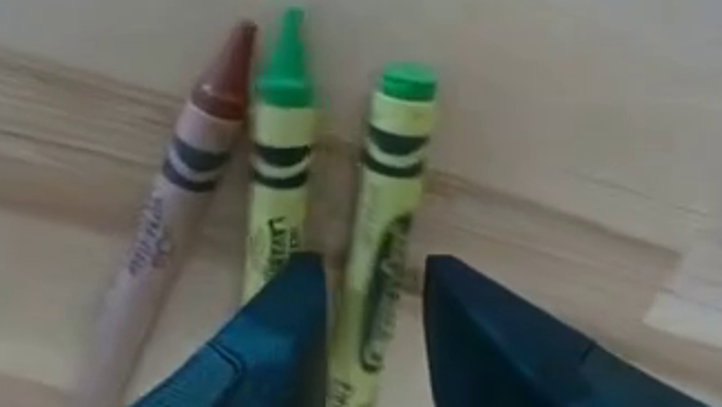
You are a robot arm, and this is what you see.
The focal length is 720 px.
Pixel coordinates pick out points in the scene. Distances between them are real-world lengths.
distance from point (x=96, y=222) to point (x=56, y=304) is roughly 1.9 centimetres
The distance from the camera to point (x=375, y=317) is 11.9 centimetres.
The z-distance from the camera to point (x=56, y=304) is 12.3 centimetres.
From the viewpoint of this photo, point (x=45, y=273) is 12.0 centimetres away.
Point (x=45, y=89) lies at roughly 10.6 centimetres from the camera.
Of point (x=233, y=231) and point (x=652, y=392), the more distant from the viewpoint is point (x=233, y=231).
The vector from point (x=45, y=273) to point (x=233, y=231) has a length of 3.4 centimetres.
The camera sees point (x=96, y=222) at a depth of 11.6 centimetres.
